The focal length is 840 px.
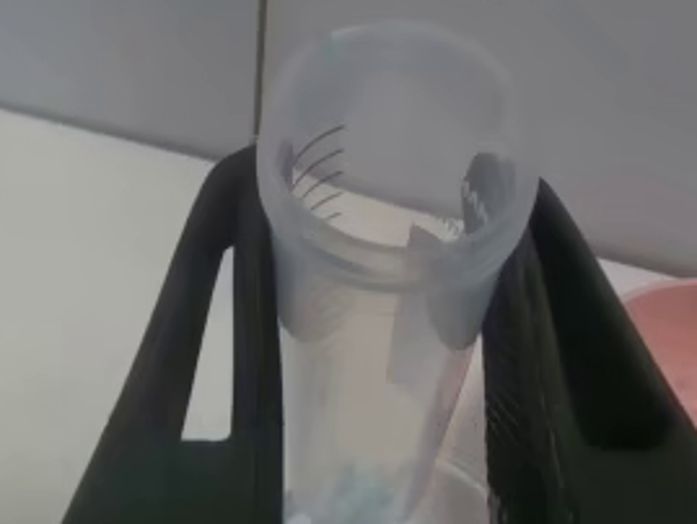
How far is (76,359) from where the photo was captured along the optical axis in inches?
14.28

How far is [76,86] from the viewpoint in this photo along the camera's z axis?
416 millimetres

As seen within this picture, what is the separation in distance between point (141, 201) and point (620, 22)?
236 mm

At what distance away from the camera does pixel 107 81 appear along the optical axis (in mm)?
409

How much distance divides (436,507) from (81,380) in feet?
0.516

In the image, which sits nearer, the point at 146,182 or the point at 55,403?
the point at 55,403

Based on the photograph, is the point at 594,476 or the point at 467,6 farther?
the point at 467,6

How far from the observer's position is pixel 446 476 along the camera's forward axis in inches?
13.91

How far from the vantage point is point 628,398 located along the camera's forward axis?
0.087 meters

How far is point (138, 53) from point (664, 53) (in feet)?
0.758

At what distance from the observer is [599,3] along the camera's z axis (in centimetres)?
32.0

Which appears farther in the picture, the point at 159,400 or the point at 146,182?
the point at 146,182

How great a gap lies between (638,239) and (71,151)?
0.289 meters

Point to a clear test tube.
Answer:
(377, 325)

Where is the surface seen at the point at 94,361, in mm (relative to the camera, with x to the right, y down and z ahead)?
(-111, 43, 363)

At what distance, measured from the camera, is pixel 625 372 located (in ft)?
0.291

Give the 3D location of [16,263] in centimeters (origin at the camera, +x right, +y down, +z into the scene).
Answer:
(-15.5, 0.1, 38.6)

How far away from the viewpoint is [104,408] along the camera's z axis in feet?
1.158
